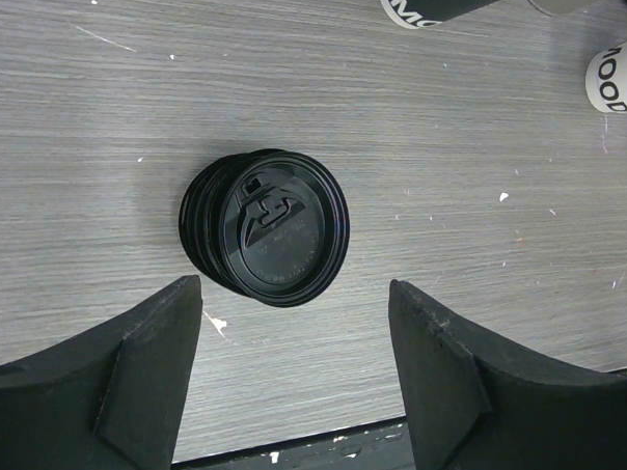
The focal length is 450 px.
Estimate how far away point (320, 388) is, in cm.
36.0
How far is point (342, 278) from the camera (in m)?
0.360
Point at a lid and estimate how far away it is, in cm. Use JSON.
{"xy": [283, 233], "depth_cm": 28.0}
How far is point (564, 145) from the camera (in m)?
0.437
